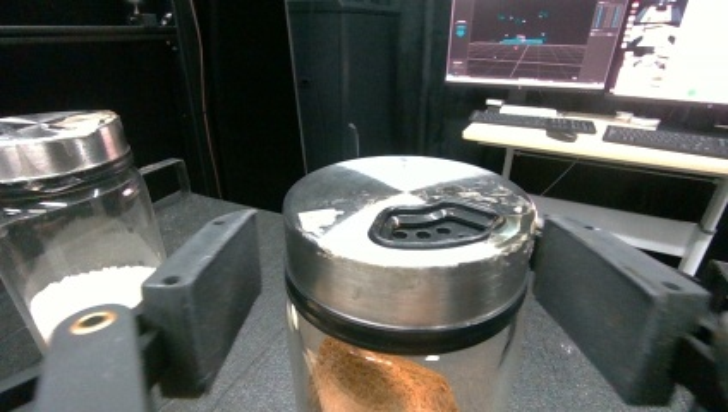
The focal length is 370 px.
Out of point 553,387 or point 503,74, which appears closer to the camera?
point 553,387

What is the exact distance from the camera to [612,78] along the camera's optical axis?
4.990 ft

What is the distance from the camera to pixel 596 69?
153.3 centimetres

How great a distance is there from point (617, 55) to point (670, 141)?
44.2 centimetres

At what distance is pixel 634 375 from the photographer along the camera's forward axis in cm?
6.9

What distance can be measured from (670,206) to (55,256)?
6.810 feet

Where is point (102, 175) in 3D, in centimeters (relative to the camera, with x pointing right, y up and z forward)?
(-10.4, 1.2, 14.7)

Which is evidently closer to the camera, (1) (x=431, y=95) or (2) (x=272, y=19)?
(2) (x=272, y=19)

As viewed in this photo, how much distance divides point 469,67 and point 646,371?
6.027 feet

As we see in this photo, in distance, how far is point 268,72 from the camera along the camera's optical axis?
1185 mm

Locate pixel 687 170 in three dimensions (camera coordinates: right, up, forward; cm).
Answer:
(97.4, 10.6, 111.5)

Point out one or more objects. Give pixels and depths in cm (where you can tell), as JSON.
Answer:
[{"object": "white-filled jar", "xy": [72, 213], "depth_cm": 14.3}, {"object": "brown spice jar", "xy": [409, 258]}]

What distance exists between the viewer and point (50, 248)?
0.14m

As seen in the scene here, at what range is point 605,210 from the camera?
1.70 m

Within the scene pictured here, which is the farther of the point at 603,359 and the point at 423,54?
the point at 423,54

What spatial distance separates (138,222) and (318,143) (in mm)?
1458

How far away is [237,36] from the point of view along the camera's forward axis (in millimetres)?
1194

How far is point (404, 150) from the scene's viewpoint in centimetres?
224.2
